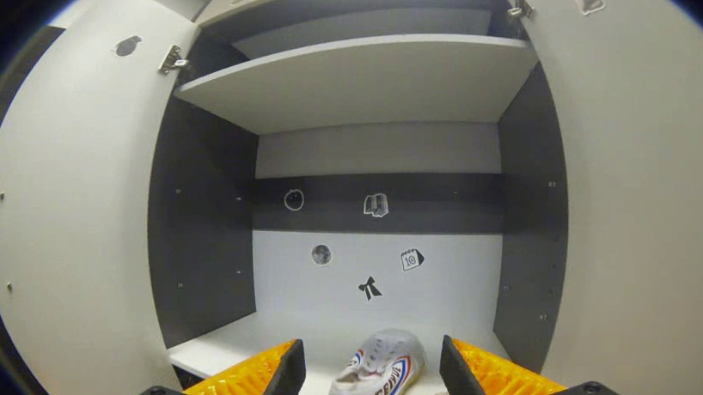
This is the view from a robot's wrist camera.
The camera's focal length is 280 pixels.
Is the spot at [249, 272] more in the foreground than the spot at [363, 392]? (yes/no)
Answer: no
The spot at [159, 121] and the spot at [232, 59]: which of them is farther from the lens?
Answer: Of the spot at [159, 121] and the spot at [232, 59], the one sitting further away is the spot at [232, 59].
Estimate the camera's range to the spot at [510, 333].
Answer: Looking through the camera, the spot at [510, 333] is about 12.3 inches away.
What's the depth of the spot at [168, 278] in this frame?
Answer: The spot at [168, 278] lies at roughly 12.4 inches from the camera.
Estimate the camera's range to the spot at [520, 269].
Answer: The spot at [520, 269] has a depth from the camera of 12.5 inches.
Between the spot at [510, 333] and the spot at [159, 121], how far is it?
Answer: A string stretched from the spot at [159, 121] to the spot at [510, 333] would measure 24.4 inches.
